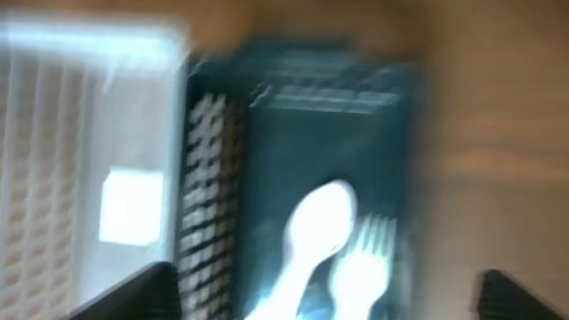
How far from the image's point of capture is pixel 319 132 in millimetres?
310

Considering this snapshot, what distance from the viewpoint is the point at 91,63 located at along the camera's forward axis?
1.088 feet

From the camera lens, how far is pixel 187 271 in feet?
0.870

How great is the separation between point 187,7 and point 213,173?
0.434ft

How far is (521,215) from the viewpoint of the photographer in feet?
0.939

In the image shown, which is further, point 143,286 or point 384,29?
point 384,29

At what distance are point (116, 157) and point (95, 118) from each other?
33mm

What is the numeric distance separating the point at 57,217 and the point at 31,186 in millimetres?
32

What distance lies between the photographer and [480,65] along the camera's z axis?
0.287 m

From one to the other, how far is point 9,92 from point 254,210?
0.165 m

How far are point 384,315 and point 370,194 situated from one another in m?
0.082

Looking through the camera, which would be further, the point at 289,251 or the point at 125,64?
the point at 125,64

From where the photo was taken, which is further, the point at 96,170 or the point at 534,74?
the point at 96,170

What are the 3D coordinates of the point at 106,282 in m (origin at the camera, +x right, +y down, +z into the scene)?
(-0.131, 0.091, 0.360)

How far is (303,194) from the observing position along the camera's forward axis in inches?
12.39

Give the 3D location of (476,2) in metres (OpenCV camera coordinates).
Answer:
(0.126, -0.103, 0.285)

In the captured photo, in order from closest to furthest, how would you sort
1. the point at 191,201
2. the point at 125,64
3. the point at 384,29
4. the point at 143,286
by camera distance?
the point at 143,286 < the point at 191,201 < the point at 384,29 < the point at 125,64

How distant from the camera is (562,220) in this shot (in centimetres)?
28.0

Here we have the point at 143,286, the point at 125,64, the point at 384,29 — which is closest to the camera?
the point at 143,286

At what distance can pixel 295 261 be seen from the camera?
1.029 feet

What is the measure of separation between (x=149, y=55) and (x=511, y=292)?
0.708 feet

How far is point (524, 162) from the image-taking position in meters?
0.284

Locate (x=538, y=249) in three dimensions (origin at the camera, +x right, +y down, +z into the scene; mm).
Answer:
(164, 58, 285)
